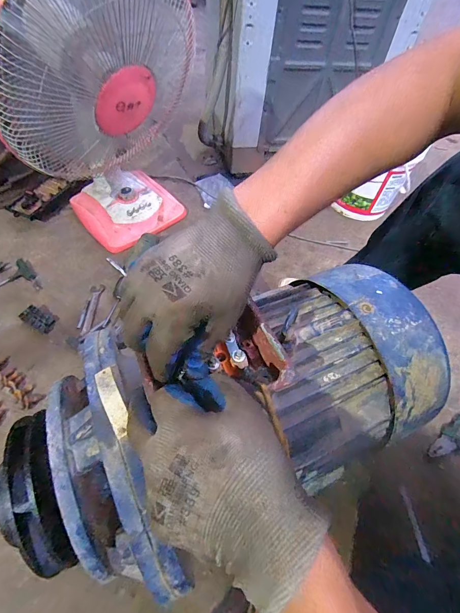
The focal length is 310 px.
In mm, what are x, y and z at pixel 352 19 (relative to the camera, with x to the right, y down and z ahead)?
(339, -797, 853)

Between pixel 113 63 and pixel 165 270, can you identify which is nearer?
pixel 165 270

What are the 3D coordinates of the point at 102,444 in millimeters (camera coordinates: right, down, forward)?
(-103, 111, 257)

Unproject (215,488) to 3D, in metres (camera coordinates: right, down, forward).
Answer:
(-0.008, 0.103, 0.181)

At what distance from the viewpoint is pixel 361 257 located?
0.622 meters

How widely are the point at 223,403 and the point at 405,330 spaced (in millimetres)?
253

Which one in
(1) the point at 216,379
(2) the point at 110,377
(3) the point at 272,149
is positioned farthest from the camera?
(3) the point at 272,149

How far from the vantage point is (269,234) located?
0.777ft

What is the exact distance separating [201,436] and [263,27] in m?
1.067

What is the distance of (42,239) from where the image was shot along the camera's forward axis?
0.827 m

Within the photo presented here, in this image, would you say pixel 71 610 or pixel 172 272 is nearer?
pixel 172 272

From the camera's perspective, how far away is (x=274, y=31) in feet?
2.779

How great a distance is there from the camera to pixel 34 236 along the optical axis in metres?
0.835

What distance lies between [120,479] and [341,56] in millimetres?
1172

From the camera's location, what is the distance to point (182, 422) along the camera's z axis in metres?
0.192

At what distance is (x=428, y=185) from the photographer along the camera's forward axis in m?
0.432

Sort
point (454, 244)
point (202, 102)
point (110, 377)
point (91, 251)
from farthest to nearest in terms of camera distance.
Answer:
point (202, 102) > point (91, 251) > point (454, 244) > point (110, 377)

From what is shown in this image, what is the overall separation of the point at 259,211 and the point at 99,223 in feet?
2.237

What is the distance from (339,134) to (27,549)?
44.5 cm

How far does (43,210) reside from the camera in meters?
0.843

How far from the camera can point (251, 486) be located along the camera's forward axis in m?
0.180

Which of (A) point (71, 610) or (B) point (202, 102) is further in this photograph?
(B) point (202, 102)

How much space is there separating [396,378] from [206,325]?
9.45 inches
